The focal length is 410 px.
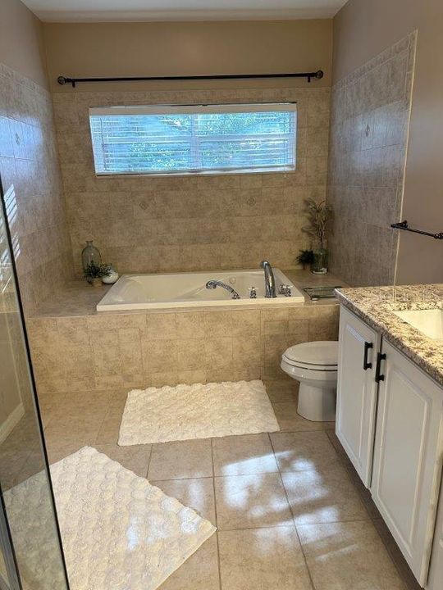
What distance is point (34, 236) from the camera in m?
3.03

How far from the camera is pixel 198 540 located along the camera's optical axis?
1.67 m

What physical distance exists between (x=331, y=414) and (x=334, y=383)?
244 millimetres

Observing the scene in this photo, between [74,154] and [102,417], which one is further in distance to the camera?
[74,154]

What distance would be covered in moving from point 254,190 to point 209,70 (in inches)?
41.7

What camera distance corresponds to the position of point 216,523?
1746 mm

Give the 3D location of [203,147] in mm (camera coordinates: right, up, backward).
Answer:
(-165, 1320, -3705)

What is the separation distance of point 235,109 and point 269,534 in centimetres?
323

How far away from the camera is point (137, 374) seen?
2.88 m

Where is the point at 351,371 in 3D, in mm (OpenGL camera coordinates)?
(554, -327, -1760)

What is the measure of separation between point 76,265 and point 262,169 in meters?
1.94

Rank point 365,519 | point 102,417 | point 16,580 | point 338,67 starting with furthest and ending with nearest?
point 338,67 > point 102,417 > point 365,519 > point 16,580

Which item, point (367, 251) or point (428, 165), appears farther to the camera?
point (367, 251)

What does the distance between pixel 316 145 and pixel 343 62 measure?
681 millimetres

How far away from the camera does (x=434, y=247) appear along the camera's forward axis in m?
2.16

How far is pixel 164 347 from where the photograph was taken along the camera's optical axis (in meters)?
2.85

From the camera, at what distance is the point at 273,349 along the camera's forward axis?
2.89 m

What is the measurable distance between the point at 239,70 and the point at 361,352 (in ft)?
9.39

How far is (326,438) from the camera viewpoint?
2.28 meters

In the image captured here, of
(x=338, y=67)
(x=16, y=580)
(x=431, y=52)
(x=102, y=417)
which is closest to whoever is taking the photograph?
(x=16, y=580)

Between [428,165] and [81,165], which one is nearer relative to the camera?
[428,165]

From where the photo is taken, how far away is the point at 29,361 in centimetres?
115

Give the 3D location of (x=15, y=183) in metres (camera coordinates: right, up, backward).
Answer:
(-1.37, 0.74, -2.75)
